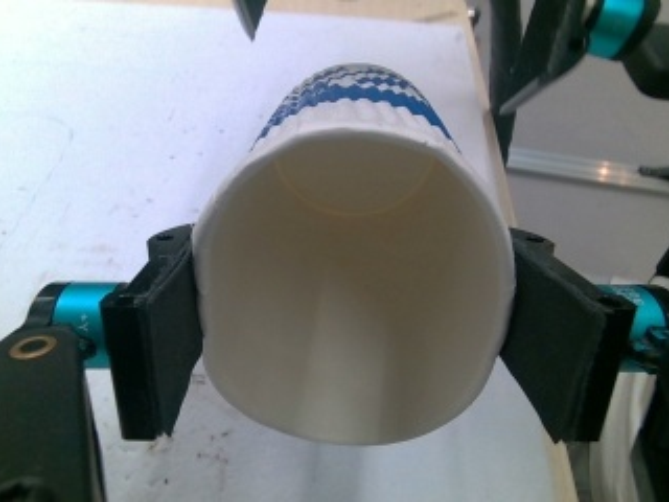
> From this vantage point, how far off is the spot at pixel x=36, y=28? Roughly is fine. Use a full sentence.
The spot at pixel x=36, y=28 appears at a camera distance of 410 mm.
> Which one's nearer, the spot at pixel x=312, y=36 or the spot at pixel x=592, y=139? Use a full sentence.
Of the two, the spot at pixel x=312, y=36 and the spot at pixel x=592, y=139, the one nearest the camera is the spot at pixel x=312, y=36.
> What depth would a depth sensor at the camera report for the spot at pixel x=345, y=448? Roughly is fine. Use a full sentence.
The distance from the camera to the spot at pixel x=345, y=448 is 205 mm.
> Compare the depth of the spot at pixel x=665, y=155 and the spot at pixel x=65, y=381. Which is farther? Use a full sentence.
Between the spot at pixel x=665, y=155 and the spot at pixel x=65, y=381, the one lying at greater depth is the spot at pixel x=665, y=155.
> what is distance of the spot at pixel x=477, y=440 to the camera
Roughly is fine. Use a full sentence.
The z-distance from the camera to the spot at pixel x=477, y=440 is 210 mm.
> The spot at pixel x=345, y=448 and the spot at pixel x=65, y=381: distance? Roughly is fine. Use a full sentence.
The spot at pixel x=345, y=448 and the spot at pixel x=65, y=381 are 168 mm apart.
